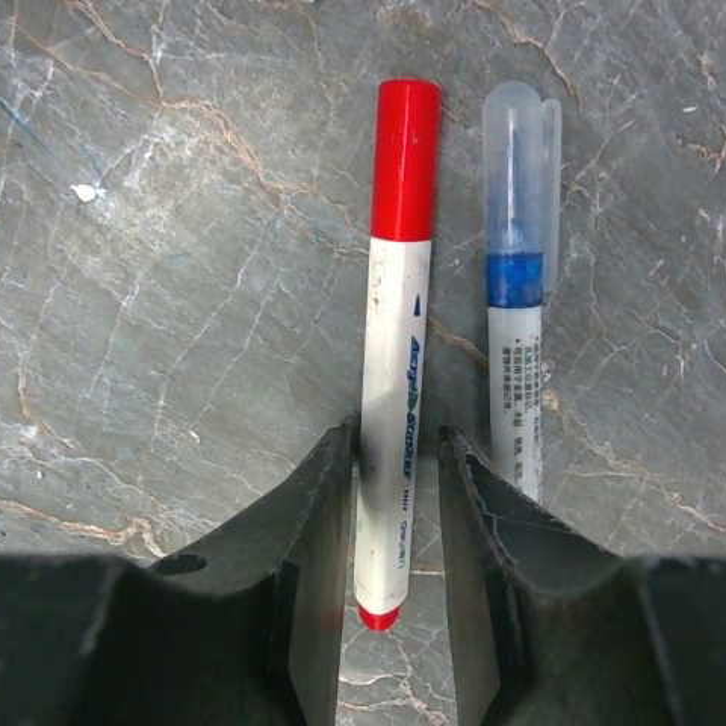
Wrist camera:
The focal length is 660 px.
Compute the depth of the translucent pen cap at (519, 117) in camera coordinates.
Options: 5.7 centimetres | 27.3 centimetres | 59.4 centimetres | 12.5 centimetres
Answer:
12.5 centimetres
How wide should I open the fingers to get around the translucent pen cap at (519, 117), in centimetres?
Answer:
1.5 centimetres
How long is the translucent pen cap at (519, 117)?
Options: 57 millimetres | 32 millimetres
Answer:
32 millimetres
